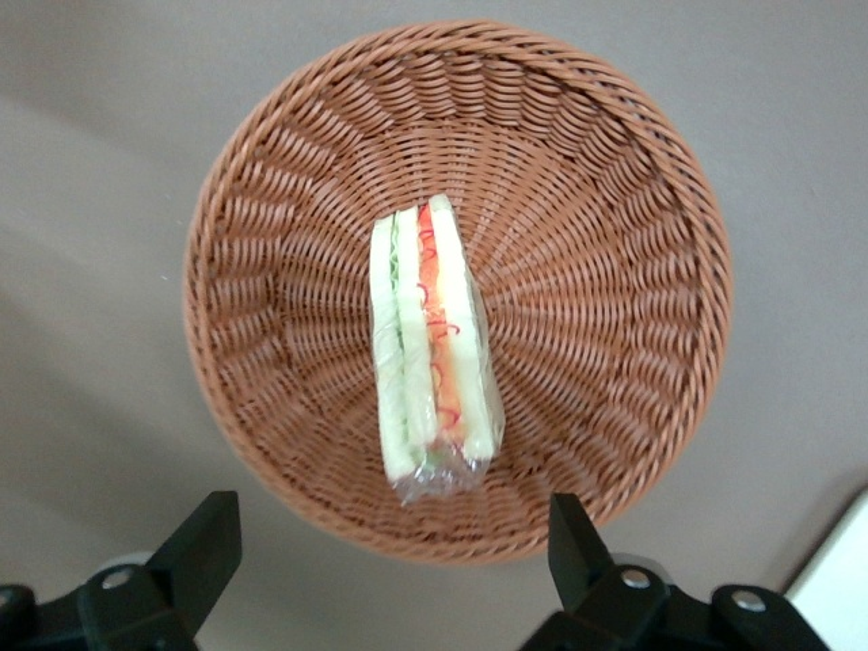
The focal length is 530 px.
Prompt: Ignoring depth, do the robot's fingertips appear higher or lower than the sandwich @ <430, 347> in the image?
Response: Lower.

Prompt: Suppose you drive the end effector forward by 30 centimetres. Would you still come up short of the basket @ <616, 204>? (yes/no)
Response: No.

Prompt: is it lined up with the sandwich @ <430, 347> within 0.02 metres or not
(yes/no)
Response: No.

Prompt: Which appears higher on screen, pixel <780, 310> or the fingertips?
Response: Pixel <780, 310>.

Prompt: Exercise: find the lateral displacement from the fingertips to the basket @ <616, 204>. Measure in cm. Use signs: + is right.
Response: 11.5

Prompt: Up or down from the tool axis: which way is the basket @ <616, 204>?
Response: up

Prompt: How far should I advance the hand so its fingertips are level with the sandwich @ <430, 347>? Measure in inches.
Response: 3.3

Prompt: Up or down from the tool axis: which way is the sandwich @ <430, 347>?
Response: up

